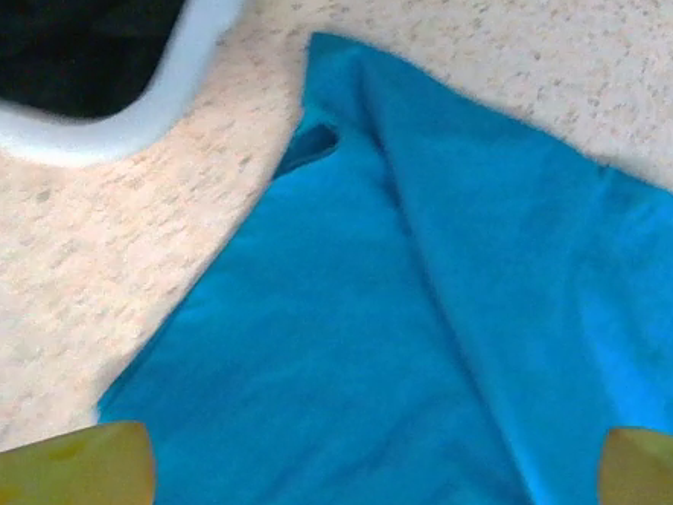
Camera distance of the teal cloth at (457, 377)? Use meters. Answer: 0.282 meters
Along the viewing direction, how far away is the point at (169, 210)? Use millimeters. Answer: 288 millimeters
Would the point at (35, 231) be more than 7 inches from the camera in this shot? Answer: yep
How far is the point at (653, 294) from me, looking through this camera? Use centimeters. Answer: 29.2 centimeters
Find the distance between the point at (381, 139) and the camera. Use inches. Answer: 10.7 inches
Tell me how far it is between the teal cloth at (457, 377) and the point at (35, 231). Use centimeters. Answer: 21.0 centimeters
